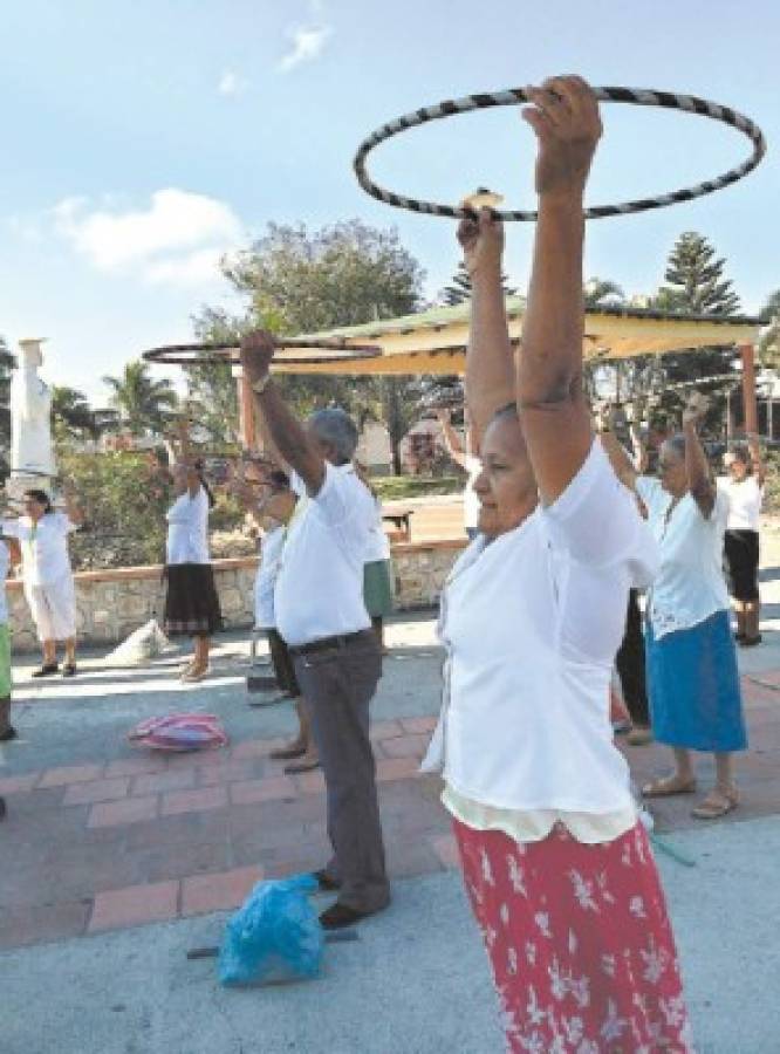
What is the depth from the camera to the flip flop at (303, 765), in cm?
526.6
